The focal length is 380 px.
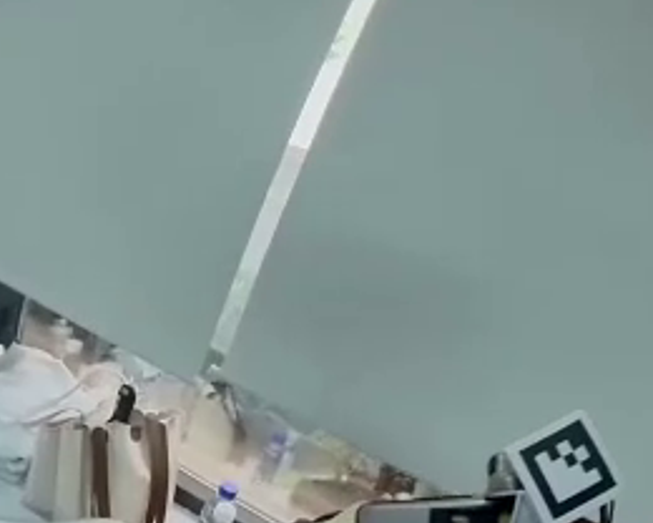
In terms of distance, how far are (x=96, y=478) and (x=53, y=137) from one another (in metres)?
0.881

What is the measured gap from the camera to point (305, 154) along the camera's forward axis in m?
0.775

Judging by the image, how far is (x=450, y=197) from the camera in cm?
72.2

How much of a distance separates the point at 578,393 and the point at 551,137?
1.553 ft

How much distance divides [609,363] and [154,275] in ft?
3.020

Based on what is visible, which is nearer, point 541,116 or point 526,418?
point 526,418

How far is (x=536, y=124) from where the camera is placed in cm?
72.3

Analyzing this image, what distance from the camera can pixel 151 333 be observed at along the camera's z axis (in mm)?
766

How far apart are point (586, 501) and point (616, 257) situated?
0.616 meters

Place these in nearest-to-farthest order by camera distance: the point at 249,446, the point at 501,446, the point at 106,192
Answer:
the point at 501,446
the point at 106,192
the point at 249,446

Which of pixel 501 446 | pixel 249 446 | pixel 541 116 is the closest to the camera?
pixel 501 446

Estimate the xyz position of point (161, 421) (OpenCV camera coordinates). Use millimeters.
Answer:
(-373, 344, 753)

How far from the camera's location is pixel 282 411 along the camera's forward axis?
0.701 metres

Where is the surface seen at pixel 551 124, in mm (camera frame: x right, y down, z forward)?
(419, -279, 719)

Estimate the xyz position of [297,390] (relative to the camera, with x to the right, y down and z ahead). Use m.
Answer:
(-0.053, 0.245, 0.703)

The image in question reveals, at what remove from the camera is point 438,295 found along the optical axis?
0.696m

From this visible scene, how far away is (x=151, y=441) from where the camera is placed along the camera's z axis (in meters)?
0.706

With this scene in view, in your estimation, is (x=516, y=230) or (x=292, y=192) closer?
(x=516, y=230)

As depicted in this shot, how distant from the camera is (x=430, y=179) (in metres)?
0.733

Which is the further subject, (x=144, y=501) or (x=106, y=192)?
(x=106, y=192)

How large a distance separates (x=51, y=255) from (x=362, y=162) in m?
0.769

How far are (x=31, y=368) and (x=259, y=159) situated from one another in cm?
70.7

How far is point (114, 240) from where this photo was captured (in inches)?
32.28
